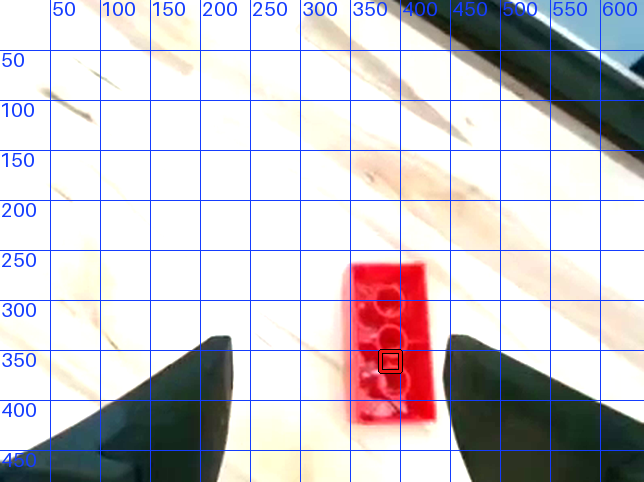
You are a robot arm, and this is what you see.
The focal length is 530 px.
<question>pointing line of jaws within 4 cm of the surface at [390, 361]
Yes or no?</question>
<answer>No</answer>
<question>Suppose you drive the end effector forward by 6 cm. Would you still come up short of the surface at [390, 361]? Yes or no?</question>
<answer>Yes</answer>
